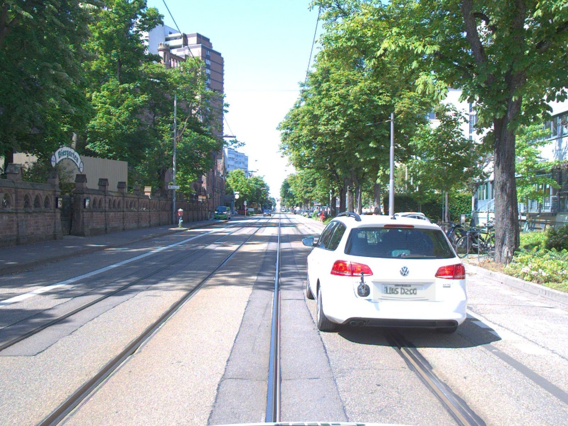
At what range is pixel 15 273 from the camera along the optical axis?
1491 cm

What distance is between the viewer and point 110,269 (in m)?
14.9

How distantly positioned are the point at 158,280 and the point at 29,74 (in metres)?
16.4

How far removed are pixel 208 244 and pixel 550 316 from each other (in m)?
18.3

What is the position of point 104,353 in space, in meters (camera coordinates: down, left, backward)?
(1.44, 1.94, -6.19)

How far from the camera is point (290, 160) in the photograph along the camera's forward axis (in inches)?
2400

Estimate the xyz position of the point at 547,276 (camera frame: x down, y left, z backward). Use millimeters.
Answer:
(1364, -5998, -12979)

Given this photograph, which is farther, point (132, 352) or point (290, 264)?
point (290, 264)

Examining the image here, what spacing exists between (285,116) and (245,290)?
43.9 metres

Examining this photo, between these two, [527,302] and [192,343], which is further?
[527,302]

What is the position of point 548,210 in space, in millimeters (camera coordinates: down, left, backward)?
(-144, -16233, -35012)

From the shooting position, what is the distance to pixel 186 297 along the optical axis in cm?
1026

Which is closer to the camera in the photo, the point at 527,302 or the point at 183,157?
the point at 527,302

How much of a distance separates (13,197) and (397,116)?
20.9 m

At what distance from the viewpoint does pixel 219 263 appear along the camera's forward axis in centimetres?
1640

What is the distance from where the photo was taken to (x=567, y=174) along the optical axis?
3397 centimetres

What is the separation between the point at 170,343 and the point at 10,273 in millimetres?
10048

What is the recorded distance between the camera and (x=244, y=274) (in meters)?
13.6

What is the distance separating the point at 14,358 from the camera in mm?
6068

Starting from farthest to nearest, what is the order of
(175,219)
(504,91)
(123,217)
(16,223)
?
(175,219) → (123,217) → (16,223) → (504,91)

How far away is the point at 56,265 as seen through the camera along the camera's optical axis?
17370 millimetres

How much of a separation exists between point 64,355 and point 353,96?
2956 cm

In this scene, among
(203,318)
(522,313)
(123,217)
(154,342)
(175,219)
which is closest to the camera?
(154,342)
